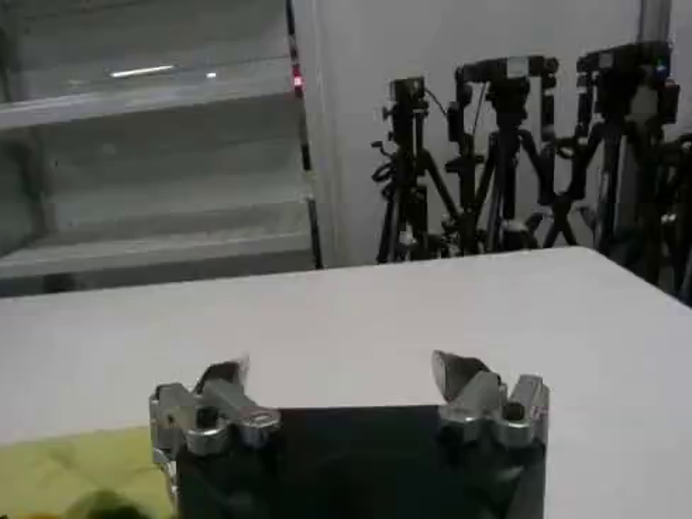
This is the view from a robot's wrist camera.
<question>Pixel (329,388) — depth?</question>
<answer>0.389 m</answer>
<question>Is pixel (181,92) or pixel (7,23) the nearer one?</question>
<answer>pixel (181,92)</answer>
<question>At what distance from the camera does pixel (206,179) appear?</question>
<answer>1.466 m</answer>
